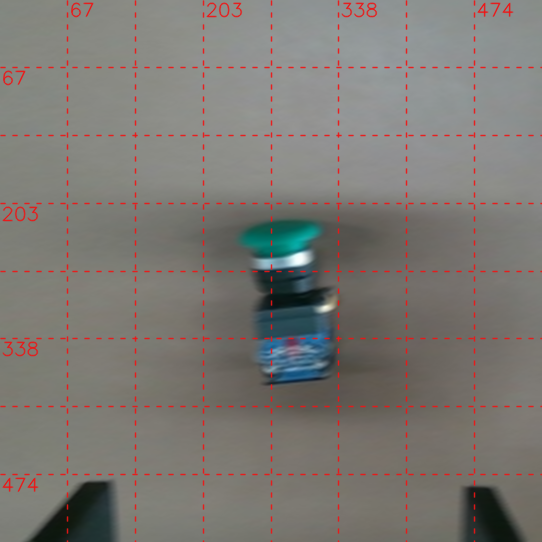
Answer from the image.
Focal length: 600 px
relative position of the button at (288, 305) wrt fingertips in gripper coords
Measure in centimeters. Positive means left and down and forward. (+1.0, -3.4, +13.1)
